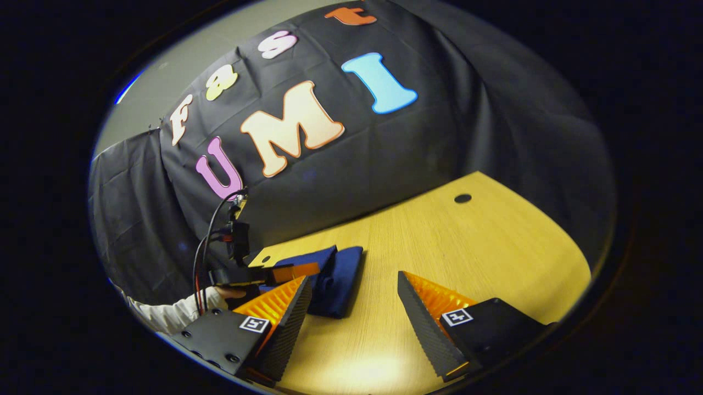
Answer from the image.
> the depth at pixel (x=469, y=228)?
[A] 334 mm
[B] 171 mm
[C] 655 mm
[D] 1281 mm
[A]
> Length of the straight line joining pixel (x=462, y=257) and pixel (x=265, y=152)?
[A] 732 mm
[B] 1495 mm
[A]
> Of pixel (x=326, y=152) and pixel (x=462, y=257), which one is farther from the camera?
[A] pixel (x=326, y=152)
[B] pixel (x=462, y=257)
[A]
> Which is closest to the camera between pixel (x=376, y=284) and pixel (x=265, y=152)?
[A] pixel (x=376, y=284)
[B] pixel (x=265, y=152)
[A]
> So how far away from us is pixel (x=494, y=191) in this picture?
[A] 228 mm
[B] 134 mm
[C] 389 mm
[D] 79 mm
[C]
